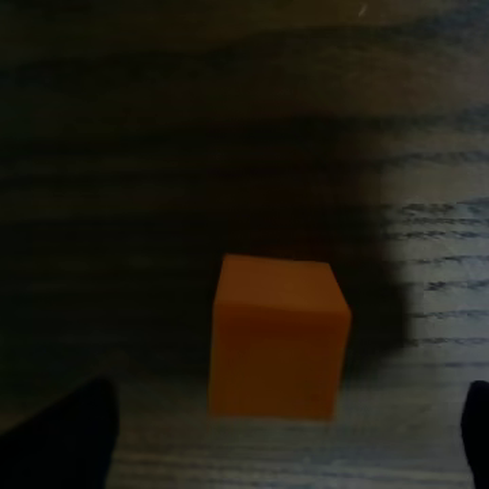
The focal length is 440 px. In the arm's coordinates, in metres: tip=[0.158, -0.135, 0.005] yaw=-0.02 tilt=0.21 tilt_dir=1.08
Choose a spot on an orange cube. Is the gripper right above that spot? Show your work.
Orange cube: pixel (283, 313)
Where the gripper would land: (285, 407)
Error right in the picture ~ -0.003 m
Error up in the picture ~ 0.028 m
Picture right, in the arm's axes = (cos(yaw), sin(yaw)) = (cos(-0.02), sin(-0.02)) = (1.000, -0.020)
Picture up, in the arm's axes = (-sin(yaw), cos(yaw)) = (0.020, 1.000)
Move = error right * picture right + error up * picture up = -0.003 * (1.000, -0.020) + 0.028 * (0.020, 1.000) = (-0.002, 0.028) m
Goal = tip + move = (0.158, -0.135) + (-0.002, 0.028) = (0.156, -0.107) m
Length of the move = sqrt((-0.002)**2 + 0.028**2) = 0.028 m
Lined up (within 0.02 m)? 0.028 >= 0.02, so no
